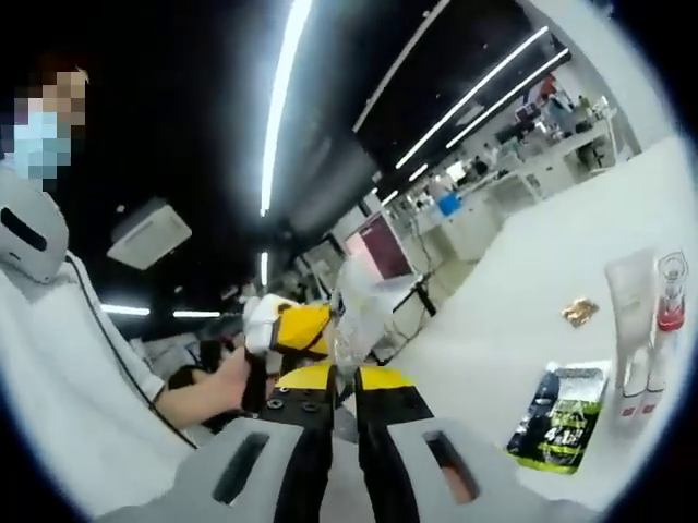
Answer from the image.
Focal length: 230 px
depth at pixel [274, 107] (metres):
1.693
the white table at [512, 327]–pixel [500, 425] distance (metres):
0.234
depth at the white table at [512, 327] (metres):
0.375
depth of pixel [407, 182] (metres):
4.962
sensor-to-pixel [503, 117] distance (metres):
2.864
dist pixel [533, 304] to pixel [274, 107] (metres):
2.268
